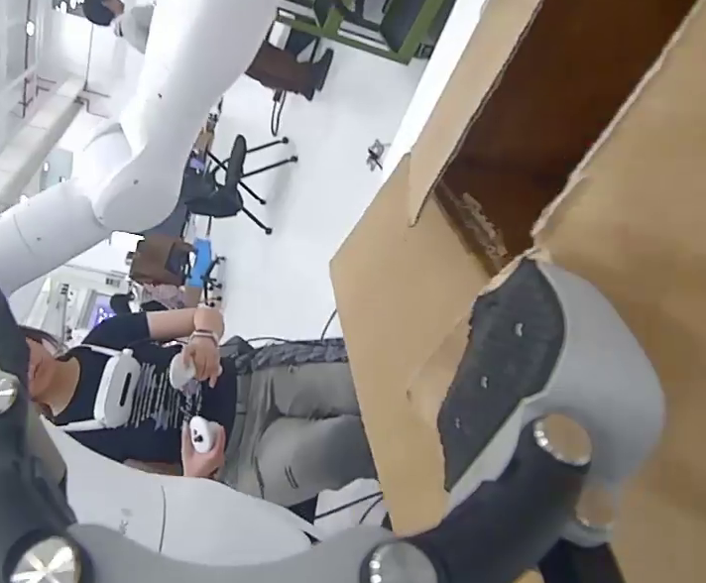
**Question:** What's the depth of the spot at pixel (27, 211) in this frame?
(1) 723 mm (2) 468 mm (3) 1724 mm (4) 1117 mm
**Answer:** (2) 468 mm

**Question:** What's the depth of the spot at pixel (429, 356) in this frame?
(1) 460 mm (2) 275 mm
**Answer:** (2) 275 mm

**Question:** What's the depth of the spot at pixel (495, 113) in this frame?
(1) 166 mm (2) 349 mm (3) 734 mm (4) 79 mm
**Answer:** (2) 349 mm

**Question:** What's the depth of the spot at pixel (5, 426) in this frame?
(1) 554 mm (2) 70 mm (3) 278 mm (4) 140 mm
**Answer:** (2) 70 mm

